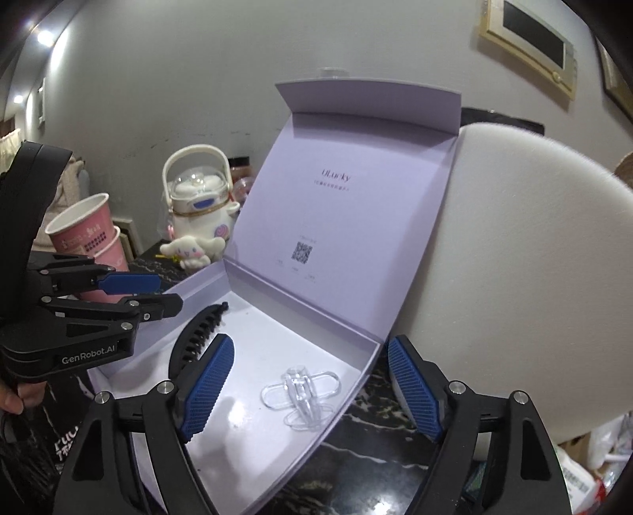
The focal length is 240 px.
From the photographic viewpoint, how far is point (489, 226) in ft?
0.416

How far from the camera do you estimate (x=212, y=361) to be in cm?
9.0

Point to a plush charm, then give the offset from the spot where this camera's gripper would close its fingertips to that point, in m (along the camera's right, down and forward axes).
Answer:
(192, 252), offset (-0.149, -0.059, 0.147)

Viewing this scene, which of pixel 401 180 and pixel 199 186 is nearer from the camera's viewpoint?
pixel 401 180

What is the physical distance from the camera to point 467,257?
0.494 ft

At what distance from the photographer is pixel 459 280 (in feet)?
0.515

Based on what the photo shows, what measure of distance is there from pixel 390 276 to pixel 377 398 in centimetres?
12.4

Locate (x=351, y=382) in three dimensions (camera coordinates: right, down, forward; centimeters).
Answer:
(4.0, 11.4, 22.8)

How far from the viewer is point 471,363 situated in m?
0.138

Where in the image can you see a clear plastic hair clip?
[301,390]

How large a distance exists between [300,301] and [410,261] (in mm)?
115

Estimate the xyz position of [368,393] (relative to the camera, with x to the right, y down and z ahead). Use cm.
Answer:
(5.8, 12.5, 22.2)

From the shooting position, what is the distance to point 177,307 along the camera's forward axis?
169 millimetres

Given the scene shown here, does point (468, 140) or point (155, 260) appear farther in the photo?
point (155, 260)

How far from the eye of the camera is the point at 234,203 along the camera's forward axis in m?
0.308

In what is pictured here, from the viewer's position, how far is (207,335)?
10.14 inches

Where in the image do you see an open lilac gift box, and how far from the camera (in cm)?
(356, 349), 22.6 cm

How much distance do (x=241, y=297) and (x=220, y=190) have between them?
0.143 meters

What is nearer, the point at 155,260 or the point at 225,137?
the point at 155,260

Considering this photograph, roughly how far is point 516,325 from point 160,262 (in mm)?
493
